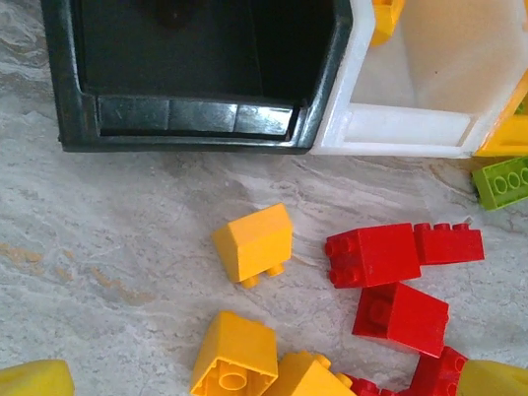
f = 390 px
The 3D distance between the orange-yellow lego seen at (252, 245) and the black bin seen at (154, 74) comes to 11.0 centimeters.
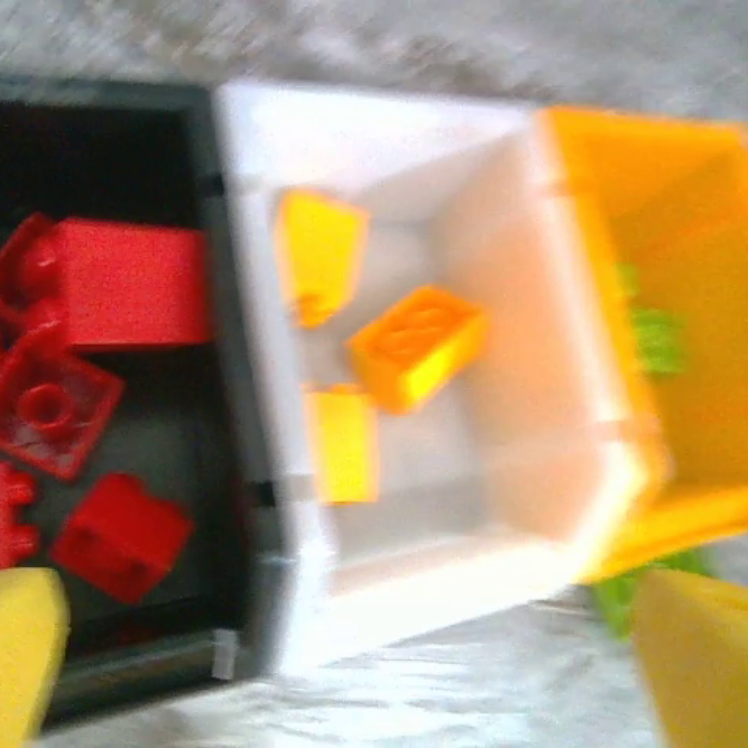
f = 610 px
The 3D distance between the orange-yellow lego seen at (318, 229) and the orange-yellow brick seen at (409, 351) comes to 5.8 centimeters.
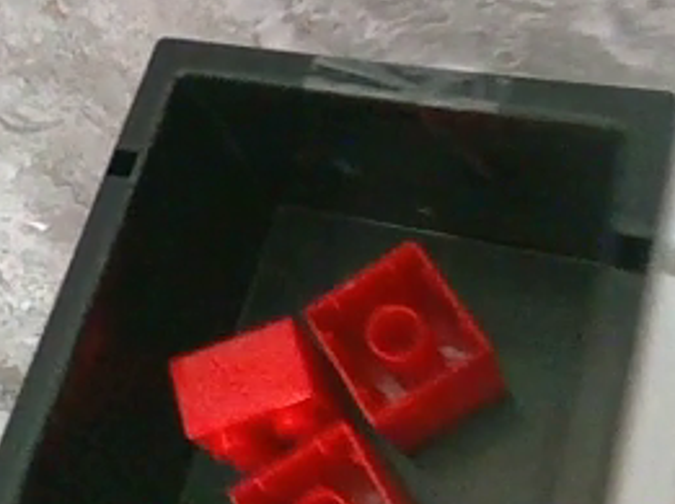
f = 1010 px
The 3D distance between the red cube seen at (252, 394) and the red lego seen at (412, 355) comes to 3.7 centimeters.
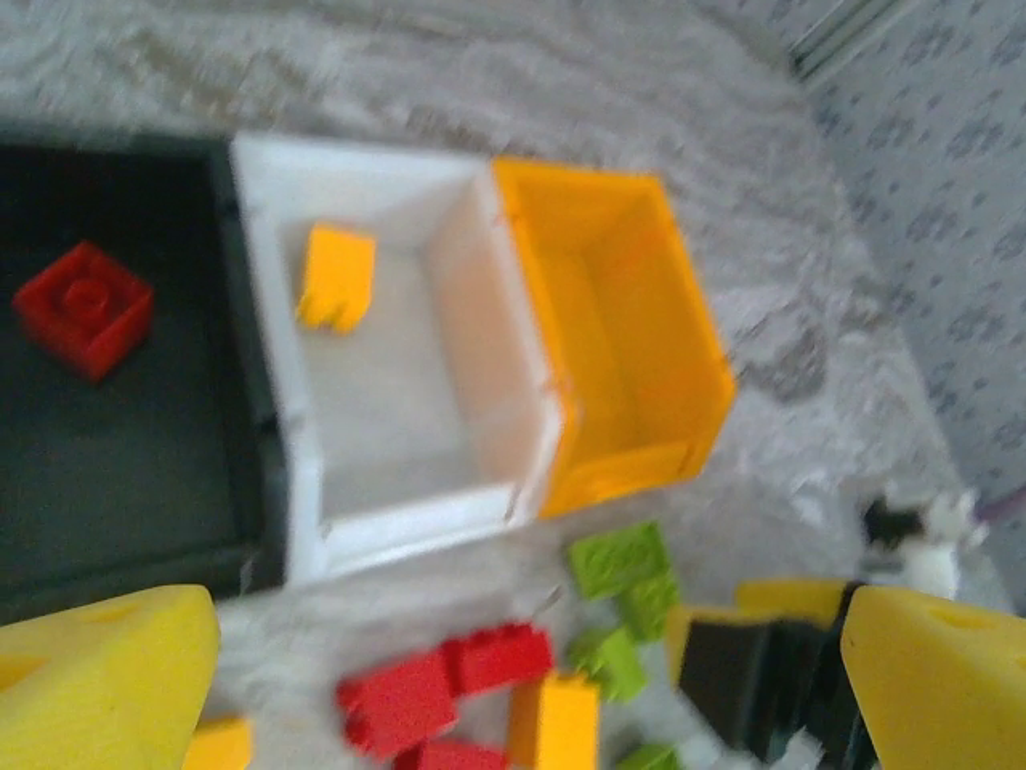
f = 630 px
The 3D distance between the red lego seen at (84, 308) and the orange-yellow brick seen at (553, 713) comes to 26.5 centimeters.
